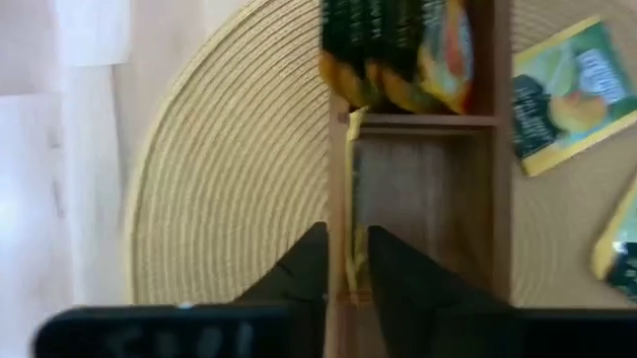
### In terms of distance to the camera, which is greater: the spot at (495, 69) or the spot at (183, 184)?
spot at (183, 184)

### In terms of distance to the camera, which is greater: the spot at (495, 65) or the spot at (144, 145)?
spot at (144, 145)

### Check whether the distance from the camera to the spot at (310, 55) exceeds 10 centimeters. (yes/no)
Yes.

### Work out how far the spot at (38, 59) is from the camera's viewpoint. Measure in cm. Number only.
19.4

